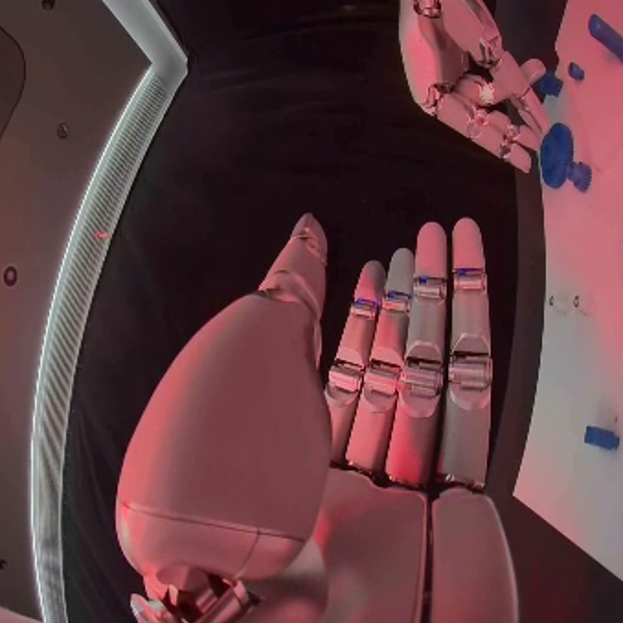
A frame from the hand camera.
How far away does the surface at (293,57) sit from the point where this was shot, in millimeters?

859 millimeters.

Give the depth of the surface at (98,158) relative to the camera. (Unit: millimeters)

864 millimeters.

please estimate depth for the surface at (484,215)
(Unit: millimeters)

543 millimeters.

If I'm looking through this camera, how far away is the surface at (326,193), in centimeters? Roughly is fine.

65 centimeters.

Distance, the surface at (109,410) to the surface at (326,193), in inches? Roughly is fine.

38 inches.

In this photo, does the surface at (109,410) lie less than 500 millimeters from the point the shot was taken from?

No.

